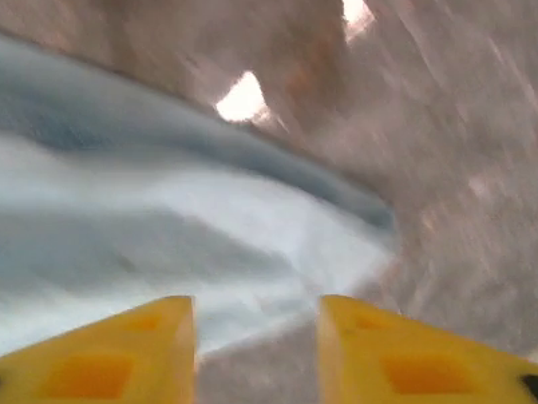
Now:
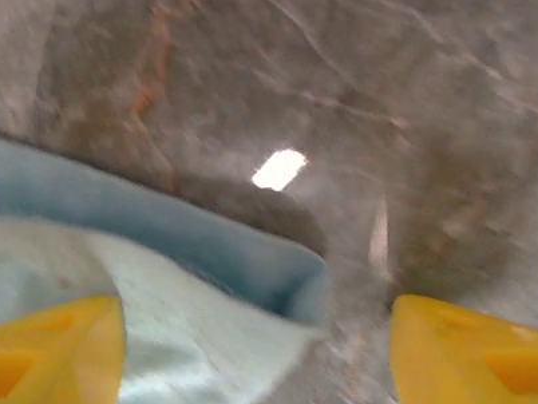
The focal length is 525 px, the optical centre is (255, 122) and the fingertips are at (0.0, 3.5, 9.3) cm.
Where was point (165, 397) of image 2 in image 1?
[250, 310]
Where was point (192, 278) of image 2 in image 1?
[315, 206]
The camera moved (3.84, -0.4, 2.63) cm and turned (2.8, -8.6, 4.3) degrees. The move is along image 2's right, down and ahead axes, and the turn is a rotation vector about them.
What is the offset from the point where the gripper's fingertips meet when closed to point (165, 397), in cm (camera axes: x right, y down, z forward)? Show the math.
In image 1: (250, 310)
Lens distortion: small
Without the rotation = (250, 310) rotated by (-2.8, 8.6, -4.3) degrees = (346, 339)
Disparity in x = 346 − 165 = 181 px
Pixels from centre = 346 − 255 = 91 px
Depth = (focal length × move right − pixels from centre × move ahead) ÷ disparity = (525 × 3.84 − 91 × 2.63) ÷ 181 = (2016 − 239.33) ÷ 181 = 1776.67 ÷ 181 = 9.8 cm
Right of the camera = (x − centre x) × depth ÷ focal length = (165 − 255) × 9.8 ÷ 525 = -1.7 cm
Down from the camera = (y − centre y) × depth ÷ focal length = (397 − 122) × 9.8 ÷ 525 = 5.1 cm
Offset = (right, down, depth) − fingertips = (-1.7, 5.1, 9.8) − (0.0, 3.5, 9.3) = (-1.7, 1.6, 0.5) cm
Between the fingers? maybe
